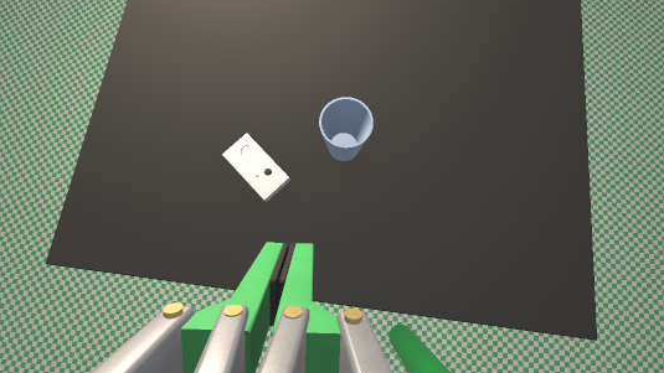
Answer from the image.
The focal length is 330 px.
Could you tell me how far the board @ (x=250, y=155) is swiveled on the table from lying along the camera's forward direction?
About 43°.
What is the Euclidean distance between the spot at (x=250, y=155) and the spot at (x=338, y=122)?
About 154 mm.
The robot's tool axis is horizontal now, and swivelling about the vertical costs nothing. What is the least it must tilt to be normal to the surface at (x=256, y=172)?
About 90°.
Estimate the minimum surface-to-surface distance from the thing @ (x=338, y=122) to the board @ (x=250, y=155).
About 77 mm.
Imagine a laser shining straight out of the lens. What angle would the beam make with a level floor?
About 80°.
